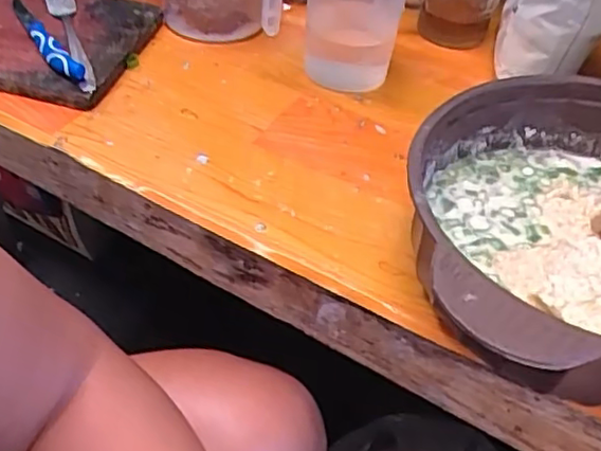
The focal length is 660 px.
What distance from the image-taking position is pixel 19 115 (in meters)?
0.506

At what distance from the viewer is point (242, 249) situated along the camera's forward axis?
1.436 ft

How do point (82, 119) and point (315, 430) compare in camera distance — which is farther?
point (82, 119)

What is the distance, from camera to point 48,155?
0.510 metres

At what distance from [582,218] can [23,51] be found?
1.452 ft

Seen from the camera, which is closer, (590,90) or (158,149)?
(590,90)

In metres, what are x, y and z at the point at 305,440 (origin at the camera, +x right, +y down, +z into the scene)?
(0.003, 0.143, 0.443)

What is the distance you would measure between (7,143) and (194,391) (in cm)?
26.1

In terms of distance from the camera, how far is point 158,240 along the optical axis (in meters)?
0.498

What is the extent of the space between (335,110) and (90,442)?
12.27 inches

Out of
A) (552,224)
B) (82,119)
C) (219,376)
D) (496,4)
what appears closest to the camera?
(552,224)

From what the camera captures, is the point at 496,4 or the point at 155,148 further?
the point at 496,4

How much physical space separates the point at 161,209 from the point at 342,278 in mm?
143

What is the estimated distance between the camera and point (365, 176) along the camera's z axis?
468 millimetres

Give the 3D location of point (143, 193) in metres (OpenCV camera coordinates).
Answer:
(-0.109, -0.022, 0.457)

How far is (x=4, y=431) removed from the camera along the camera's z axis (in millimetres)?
341

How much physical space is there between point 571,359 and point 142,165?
31.3cm

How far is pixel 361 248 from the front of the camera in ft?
1.389

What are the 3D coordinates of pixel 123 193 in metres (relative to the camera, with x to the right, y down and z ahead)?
(-0.131, -0.024, 0.484)

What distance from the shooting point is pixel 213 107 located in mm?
524

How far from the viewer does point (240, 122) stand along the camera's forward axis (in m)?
0.516

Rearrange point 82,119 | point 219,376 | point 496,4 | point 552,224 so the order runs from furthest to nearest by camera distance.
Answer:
1. point 496,4
2. point 82,119
3. point 219,376
4. point 552,224

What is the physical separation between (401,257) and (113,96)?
0.890ft
